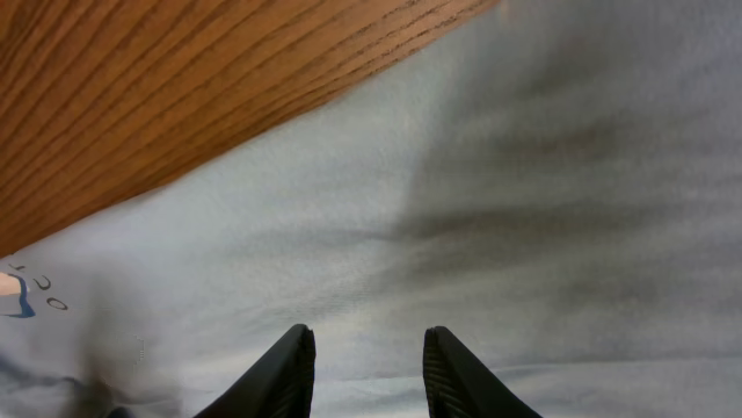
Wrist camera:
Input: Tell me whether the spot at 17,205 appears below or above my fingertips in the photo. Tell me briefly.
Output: The spot at 17,205 appears above the fingertips in the photo.
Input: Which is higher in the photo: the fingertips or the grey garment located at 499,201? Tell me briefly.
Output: In the photo, the grey garment located at 499,201 appears higher than the fingertips.
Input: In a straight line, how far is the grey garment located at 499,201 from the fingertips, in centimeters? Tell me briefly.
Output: The distance from the fingertips to the grey garment located at 499,201 is 8.3 centimeters.
